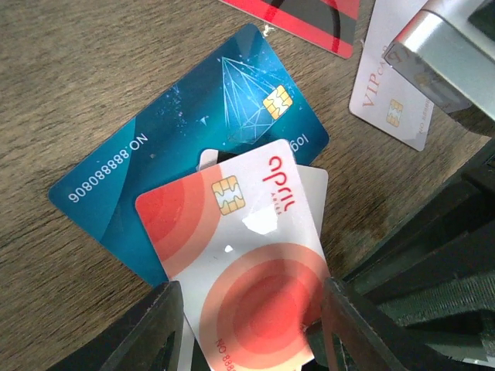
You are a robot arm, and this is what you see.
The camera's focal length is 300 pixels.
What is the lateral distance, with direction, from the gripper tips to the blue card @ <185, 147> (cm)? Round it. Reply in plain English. Compared with the fingertips, the blue card @ <185, 147> sits off to the side by 2 cm left.
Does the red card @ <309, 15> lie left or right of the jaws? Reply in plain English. To line up with the red card @ <309, 15>, the gripper must shift right.
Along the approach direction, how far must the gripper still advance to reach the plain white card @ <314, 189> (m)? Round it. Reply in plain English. Ignoring sideways offset, the plain white card @ <314, 189> is ahead of the fingertips along the gripper's axis by 0.04 m.
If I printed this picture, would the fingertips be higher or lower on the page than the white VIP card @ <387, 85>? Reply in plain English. The fingertips are lower in the picture.
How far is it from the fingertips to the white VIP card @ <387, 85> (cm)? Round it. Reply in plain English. Distance from the claw tips to the white VIP card @ <387, 85> is estimated at 11 cm.
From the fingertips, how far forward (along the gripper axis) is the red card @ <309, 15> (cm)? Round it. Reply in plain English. Depth-wise, along the approach, the red card @ <309, 15> lies in front of the fingers by 6 cm.
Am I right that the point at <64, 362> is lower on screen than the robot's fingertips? Yes.
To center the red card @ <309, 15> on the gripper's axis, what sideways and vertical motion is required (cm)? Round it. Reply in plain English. Aligning the claw with the red card @ <309, 15> in the gripper's frame takes 2 cm right and 8 cm up.
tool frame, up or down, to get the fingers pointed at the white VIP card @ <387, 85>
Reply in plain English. In the tool frame, the vertical direction toward the white VIP card @ <387, 85> is up.
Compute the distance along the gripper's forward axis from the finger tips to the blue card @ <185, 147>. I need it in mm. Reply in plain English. For the fingertips to be even with the blue card @ <185, 147>, the arm must advance 20 mm.
